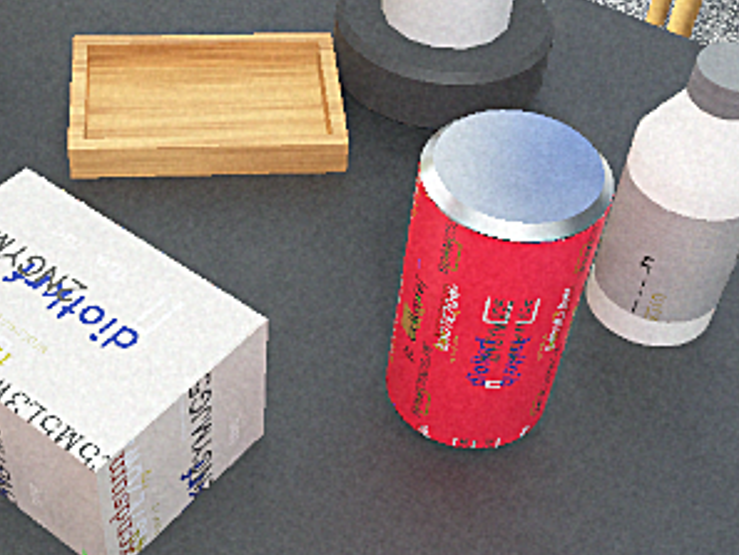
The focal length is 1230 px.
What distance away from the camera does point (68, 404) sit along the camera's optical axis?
0.40 meters

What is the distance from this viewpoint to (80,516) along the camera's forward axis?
418 millimetres

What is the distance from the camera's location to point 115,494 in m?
0.41

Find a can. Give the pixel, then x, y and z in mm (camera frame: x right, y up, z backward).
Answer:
[493, 275], at (41, 1, -419)

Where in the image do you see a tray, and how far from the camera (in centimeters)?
(205, 105), 62.5 centimeters

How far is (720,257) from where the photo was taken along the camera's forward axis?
1.663ft

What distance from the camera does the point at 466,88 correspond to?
1.999ft

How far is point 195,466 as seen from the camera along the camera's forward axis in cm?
44.9

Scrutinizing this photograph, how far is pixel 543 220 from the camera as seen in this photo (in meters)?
0.41

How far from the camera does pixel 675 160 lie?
48.2 centimetres

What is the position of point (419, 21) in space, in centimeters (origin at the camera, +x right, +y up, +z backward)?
(2.3, 12.3, -61.4)
